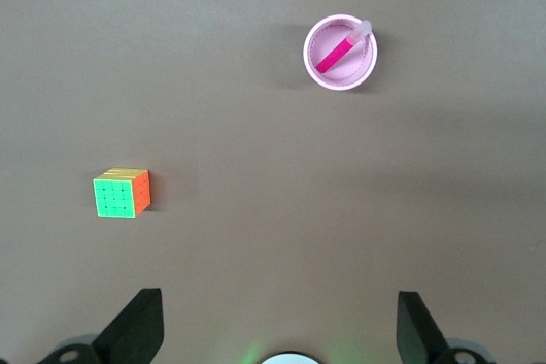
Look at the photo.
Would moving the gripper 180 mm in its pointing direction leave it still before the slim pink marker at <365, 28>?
yes
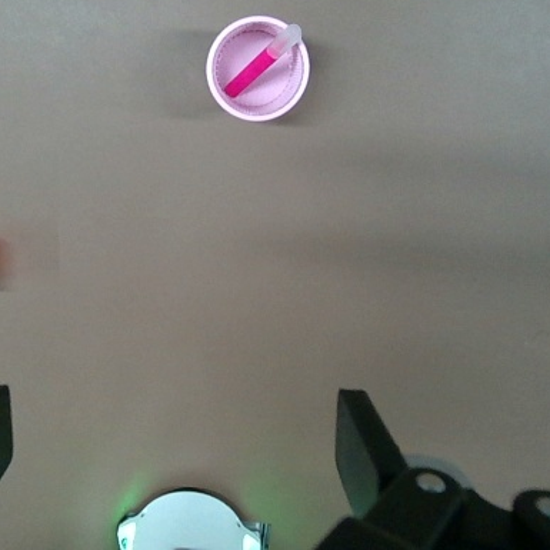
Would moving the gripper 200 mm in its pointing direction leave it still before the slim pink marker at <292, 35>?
yes
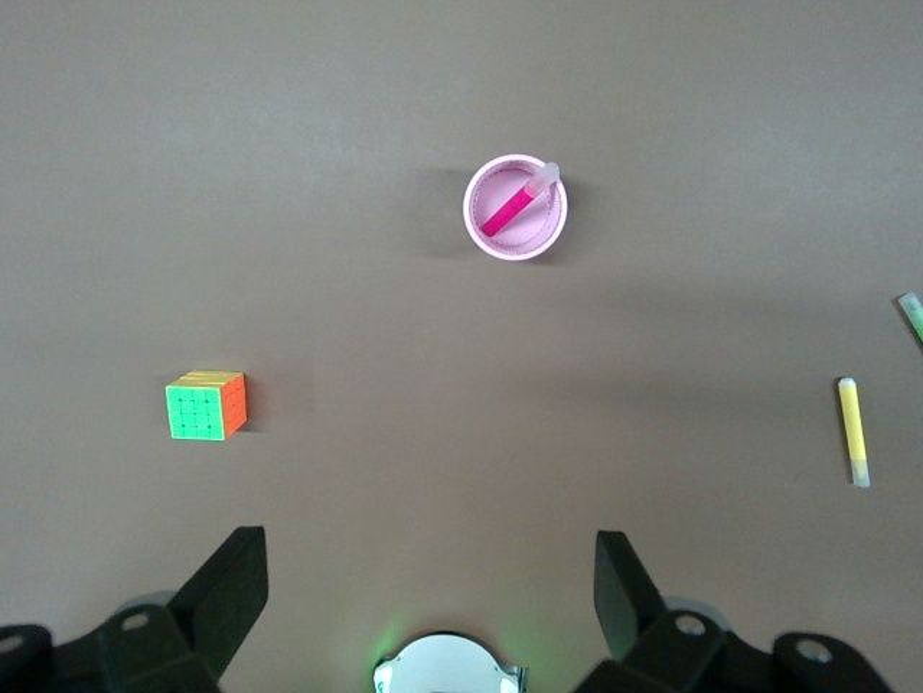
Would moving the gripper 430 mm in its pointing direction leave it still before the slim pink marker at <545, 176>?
no
